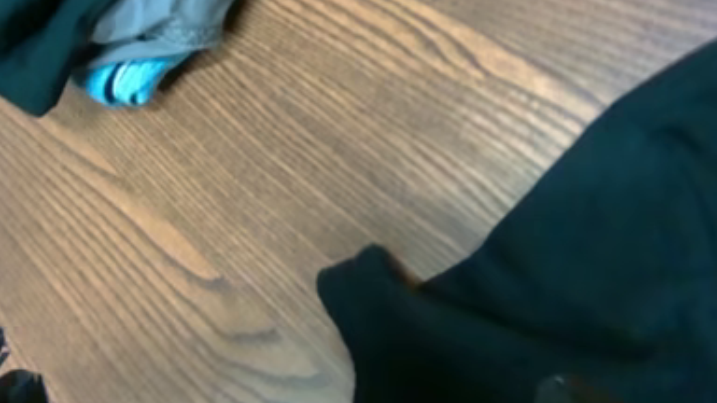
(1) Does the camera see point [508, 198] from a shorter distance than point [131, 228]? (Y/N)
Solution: Y
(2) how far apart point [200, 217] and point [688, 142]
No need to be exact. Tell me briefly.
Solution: It's about 0.22 metres.
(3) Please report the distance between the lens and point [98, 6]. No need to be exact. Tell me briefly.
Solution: Roughly 0.26 metres.
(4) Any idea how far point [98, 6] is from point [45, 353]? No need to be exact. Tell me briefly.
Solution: Close to 0.21 metres.
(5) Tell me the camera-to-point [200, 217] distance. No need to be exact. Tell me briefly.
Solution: Roughly 0.31 metres.
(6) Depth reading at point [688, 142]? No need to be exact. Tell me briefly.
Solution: Approximately 0.23 metres.
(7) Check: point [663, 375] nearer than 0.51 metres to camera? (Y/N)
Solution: Y
